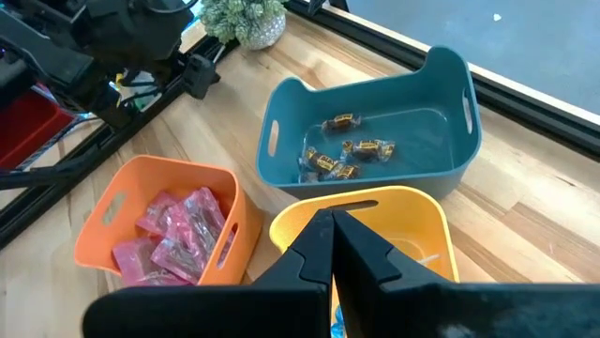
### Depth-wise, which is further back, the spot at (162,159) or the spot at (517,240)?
spot at (162,159)

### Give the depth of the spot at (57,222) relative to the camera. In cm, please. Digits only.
51.9

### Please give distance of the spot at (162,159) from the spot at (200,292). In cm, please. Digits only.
37.4

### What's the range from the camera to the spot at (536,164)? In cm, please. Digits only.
28.7

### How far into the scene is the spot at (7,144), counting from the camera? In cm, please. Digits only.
177.0

